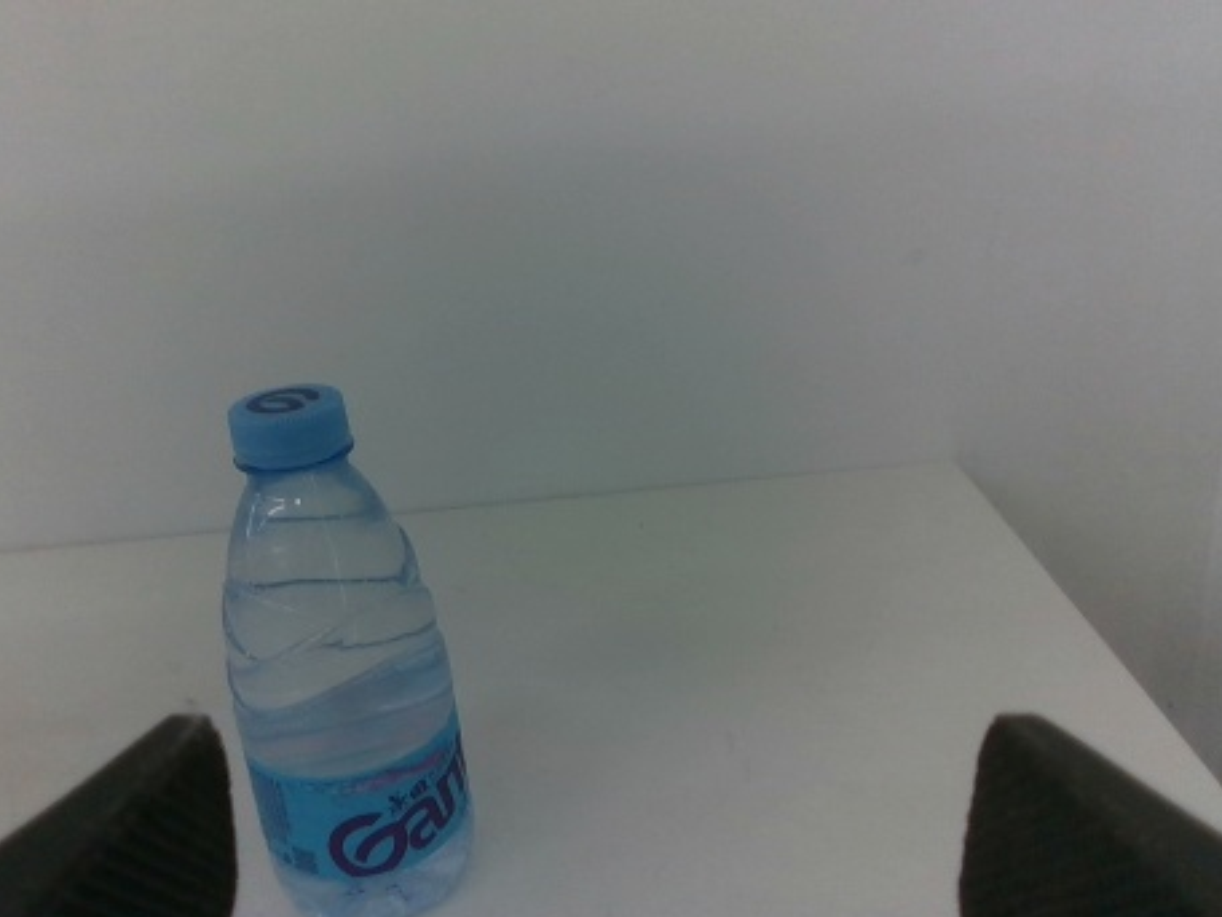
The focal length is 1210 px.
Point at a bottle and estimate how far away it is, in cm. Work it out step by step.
Position in the image: (336, 647)
Edges: (228, 676), (441, 636)
Size in pixels = √((441 - 228)² + (676 - 636)²) = 217 px
Real size ≈ 6.3 cm
Distance from the camera = focal length × real size / size in pixels = 1210 × 6.3 / 217 = 35.1 cm
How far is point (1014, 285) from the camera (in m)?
0.616
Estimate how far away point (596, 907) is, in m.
0.371
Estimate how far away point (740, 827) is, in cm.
39.7
